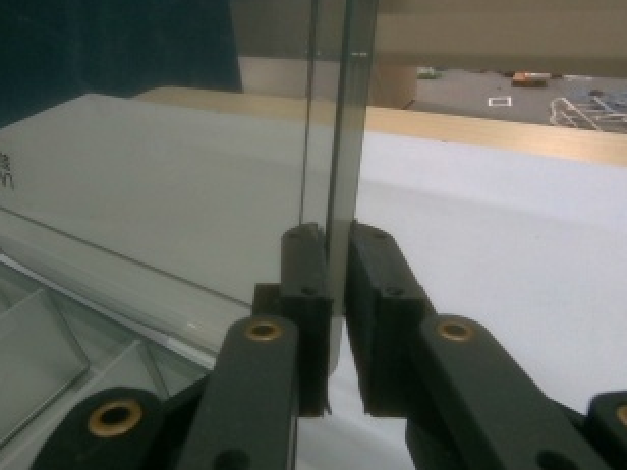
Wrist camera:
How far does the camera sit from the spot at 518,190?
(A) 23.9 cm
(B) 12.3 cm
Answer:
(A)
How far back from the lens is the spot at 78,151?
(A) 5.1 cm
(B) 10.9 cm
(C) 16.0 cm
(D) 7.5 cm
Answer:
(C)
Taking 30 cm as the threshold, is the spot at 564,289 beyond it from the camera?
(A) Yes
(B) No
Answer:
(B)
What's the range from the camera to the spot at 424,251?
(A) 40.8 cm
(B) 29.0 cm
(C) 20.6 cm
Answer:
(C)
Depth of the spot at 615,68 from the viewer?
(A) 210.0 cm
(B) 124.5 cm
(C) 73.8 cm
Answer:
(B)
